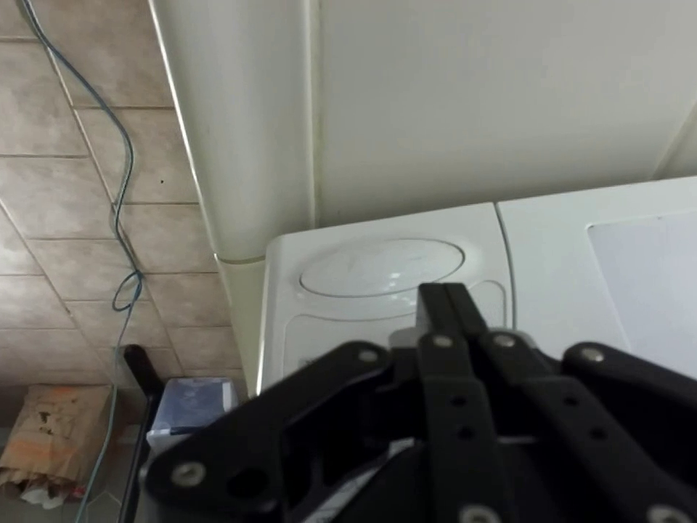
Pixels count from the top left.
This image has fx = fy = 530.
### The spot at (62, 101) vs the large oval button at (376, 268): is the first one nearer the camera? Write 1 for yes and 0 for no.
0

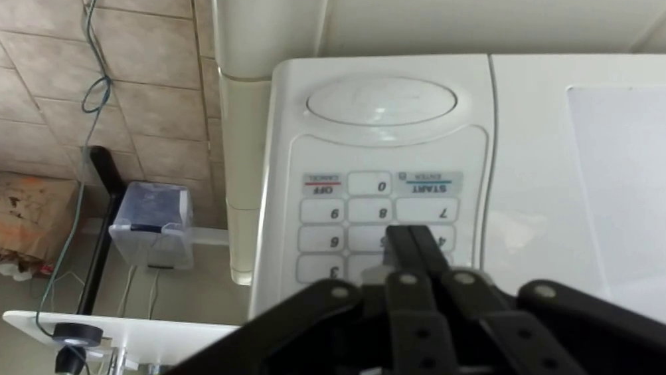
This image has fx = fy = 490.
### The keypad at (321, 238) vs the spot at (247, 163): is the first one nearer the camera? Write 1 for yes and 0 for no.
1

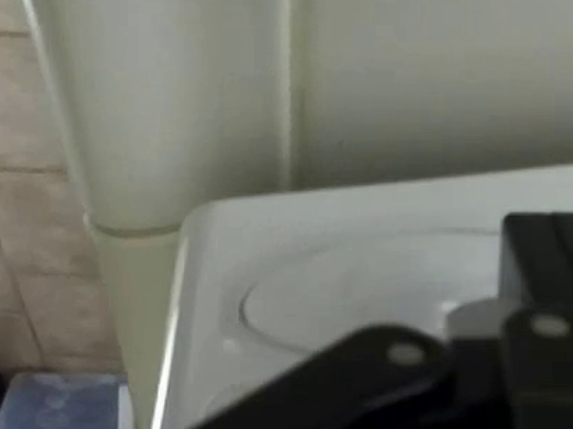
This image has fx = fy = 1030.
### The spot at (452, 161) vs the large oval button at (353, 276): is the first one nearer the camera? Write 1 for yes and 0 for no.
0

